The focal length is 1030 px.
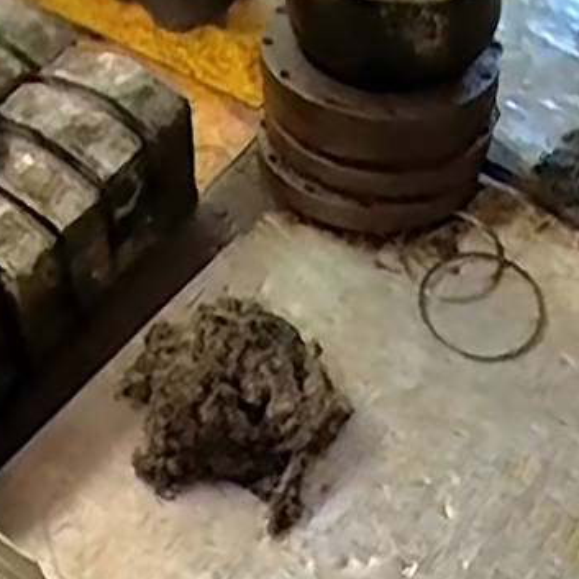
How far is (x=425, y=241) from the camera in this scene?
1036 mm

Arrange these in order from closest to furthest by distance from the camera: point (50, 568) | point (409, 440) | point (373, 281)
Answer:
point (50, 568) < point (409, 440) < point (373, 281)

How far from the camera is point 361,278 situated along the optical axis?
1.015 metres

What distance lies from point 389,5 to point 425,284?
0.263 meters

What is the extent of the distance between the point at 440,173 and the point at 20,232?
1.321 ft

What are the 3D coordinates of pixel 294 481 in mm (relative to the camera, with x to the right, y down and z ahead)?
(4, 164, 877)

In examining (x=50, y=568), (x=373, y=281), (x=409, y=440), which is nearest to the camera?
(x=50, y=568)

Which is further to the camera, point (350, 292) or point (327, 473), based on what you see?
point (350, 292)

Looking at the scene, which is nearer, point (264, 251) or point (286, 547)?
point (286, 547)

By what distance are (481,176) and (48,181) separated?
0.441 meters

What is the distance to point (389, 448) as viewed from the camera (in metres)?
0.916

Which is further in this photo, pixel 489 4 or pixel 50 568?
pixel 489 4

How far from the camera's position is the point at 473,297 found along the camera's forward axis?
995mm

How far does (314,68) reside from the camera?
40.24 inches

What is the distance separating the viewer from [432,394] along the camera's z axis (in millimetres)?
947

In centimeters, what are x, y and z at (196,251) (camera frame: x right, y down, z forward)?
(-9.6, -3.8, 106.9)

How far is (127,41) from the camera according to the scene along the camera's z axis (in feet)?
4.365

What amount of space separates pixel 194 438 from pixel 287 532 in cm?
11.3

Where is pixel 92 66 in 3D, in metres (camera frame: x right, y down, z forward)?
(-0.194, -0.219, 1.041)

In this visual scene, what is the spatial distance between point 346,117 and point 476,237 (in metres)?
0.179

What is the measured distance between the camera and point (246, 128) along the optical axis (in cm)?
120.3

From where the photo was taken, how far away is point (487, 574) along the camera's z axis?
0.851 meters

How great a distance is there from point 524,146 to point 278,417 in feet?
1.409
